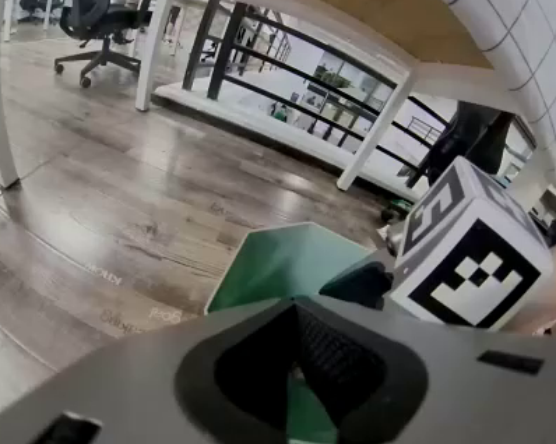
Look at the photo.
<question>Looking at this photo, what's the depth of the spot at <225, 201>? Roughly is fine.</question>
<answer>Approximately 67 centimetres.</answer>
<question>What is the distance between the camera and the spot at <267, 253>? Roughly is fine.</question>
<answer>Approximately 27 centimetres.</answer>
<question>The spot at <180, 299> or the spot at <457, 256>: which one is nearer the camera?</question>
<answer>The spot at <457, 256>.</answer>
